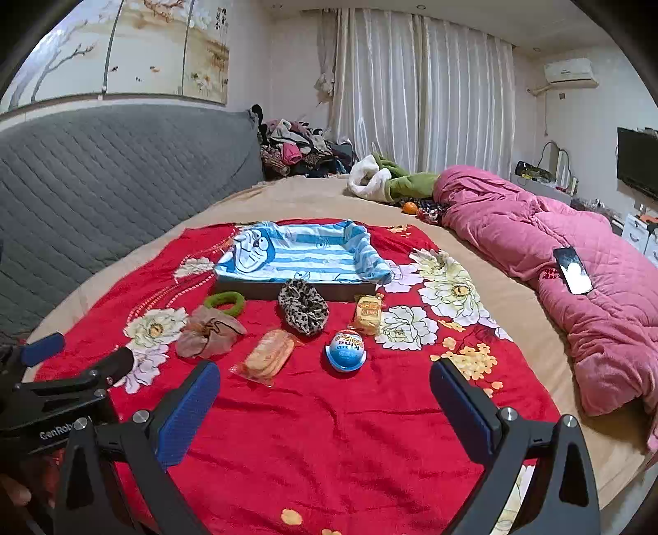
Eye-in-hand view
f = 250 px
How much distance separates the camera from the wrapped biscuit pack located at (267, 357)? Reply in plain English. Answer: From where the picture was taken, the wrapped biscuit pack located at (267, 357) is about 11.4 inches away.
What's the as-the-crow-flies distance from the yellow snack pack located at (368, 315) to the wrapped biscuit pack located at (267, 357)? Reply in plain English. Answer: distance from the yellow snack pack located at (368, 315) to the wrapped biscuit pack located at (267, 357) is roughly 6.7 inches
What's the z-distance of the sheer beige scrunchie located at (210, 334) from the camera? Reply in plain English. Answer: From the look of it, the sheer beige scrunchie located at (210, 334) is 12.5 inches from the camera.
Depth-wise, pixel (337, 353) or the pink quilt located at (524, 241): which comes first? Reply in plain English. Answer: Looking at pixel (337, 353) and the pink quilt located at (524, 241), the camera sits closer to pixel (337, 353).
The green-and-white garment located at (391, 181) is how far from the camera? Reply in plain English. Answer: The green-and-white garment located at (391, 181) has a depth from the camera of 43.4 inches.
